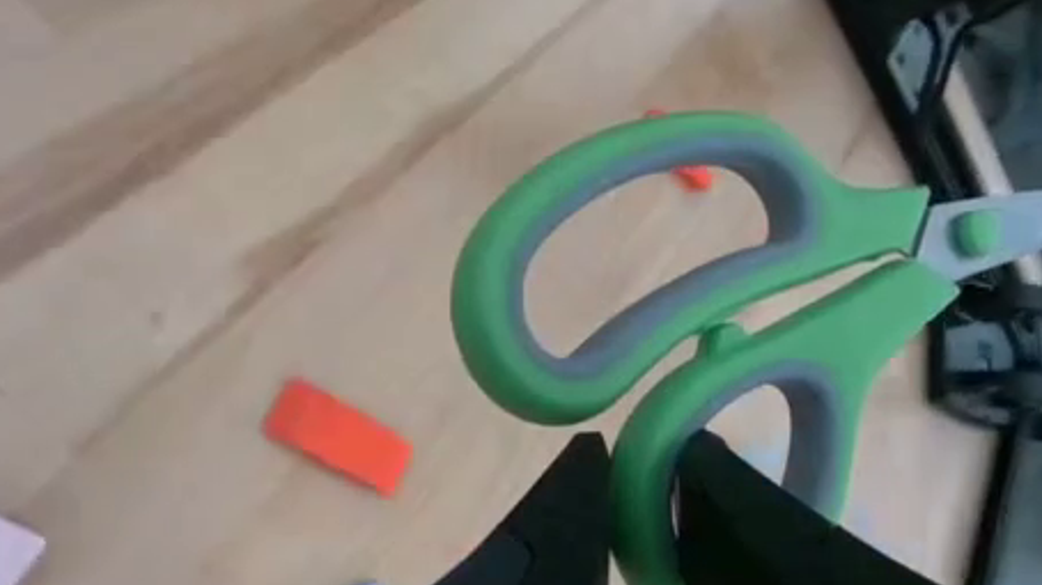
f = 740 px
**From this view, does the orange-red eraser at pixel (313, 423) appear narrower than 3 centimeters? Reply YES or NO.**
YES

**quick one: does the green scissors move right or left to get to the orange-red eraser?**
left

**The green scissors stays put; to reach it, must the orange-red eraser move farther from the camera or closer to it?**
closer

